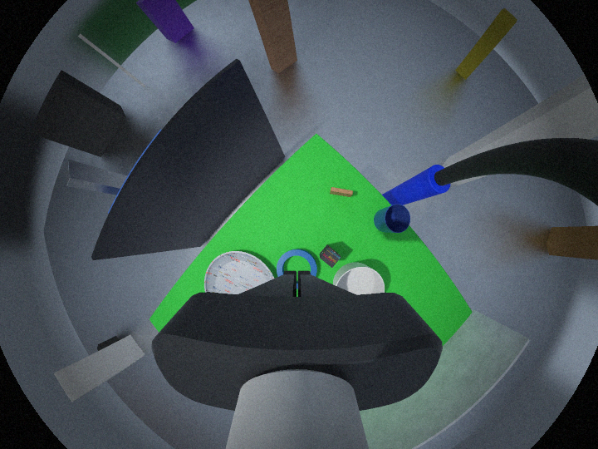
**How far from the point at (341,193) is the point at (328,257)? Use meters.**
about 0.169 m

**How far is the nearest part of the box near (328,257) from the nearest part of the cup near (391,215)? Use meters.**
about 0.127 m

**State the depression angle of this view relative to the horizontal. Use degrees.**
about 85 deg

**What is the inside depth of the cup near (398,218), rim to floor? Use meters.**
about 0.094 m

